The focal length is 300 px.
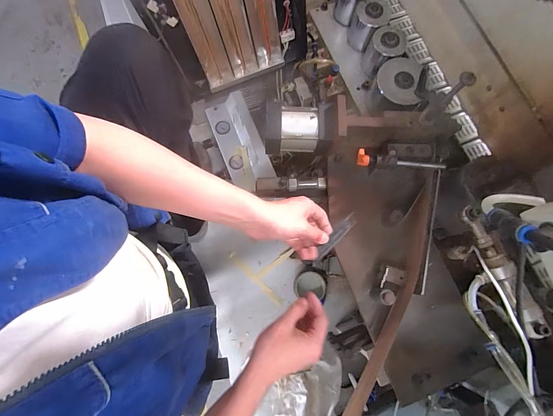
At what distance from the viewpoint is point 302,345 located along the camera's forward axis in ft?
1.35

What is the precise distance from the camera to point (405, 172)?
22.82 inches

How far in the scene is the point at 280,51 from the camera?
68.8 centimetres

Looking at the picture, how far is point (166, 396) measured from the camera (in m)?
0.24

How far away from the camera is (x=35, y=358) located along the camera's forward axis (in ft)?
0.65

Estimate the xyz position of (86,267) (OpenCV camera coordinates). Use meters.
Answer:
(-0.150, 0.047, 0.235)

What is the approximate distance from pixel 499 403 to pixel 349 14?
2.550ft

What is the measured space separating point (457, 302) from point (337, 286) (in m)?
0.36

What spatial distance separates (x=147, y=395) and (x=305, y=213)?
304 mm

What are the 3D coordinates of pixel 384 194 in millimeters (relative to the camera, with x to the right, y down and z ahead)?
(208, -26, 578)

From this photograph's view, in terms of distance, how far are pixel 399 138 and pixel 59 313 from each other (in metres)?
0.54

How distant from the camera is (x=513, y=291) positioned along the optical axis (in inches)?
15.90

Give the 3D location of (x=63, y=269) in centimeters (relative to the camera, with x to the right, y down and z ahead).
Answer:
(-15.5, 4.5, 21.8)

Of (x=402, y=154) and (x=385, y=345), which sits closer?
(x=385, y=345)

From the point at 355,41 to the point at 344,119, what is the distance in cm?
25.7

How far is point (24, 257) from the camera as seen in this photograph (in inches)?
7.54

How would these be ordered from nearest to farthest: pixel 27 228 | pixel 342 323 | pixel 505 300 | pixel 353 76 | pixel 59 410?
pixel 59 410, pixel 27 228, pixel 505 300, pixel 353 76, pixel 342 323

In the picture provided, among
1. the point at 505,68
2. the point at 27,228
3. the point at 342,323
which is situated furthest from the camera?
the point at 342,323

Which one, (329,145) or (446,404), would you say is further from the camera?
(446,404)

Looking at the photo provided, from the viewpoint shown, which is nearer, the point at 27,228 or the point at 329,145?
the point at 27,228

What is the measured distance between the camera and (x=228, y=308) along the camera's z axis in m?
0.84

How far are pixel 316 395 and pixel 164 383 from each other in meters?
0.62

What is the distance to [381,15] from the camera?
0.57 meters
